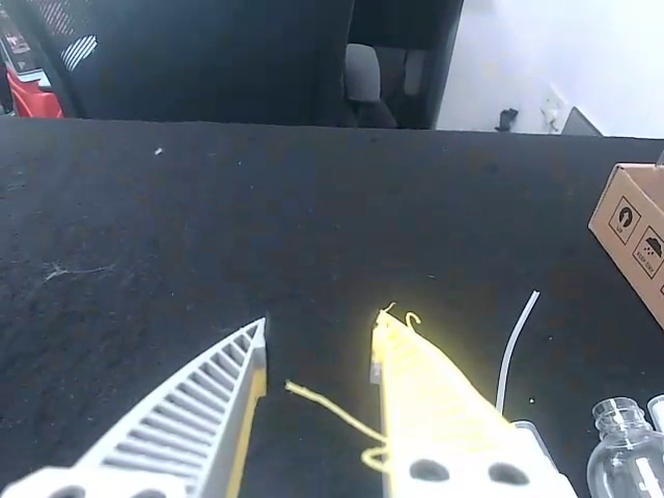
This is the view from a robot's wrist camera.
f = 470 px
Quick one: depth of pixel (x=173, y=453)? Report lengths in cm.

8.1 cm.

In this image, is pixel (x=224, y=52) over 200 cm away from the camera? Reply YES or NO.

NO.

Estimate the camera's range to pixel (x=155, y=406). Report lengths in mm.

91 mm.

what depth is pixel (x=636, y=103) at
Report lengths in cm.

116.4 cm.

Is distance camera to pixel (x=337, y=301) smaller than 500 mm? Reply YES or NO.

YES.

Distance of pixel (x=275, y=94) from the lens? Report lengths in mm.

726 mm.

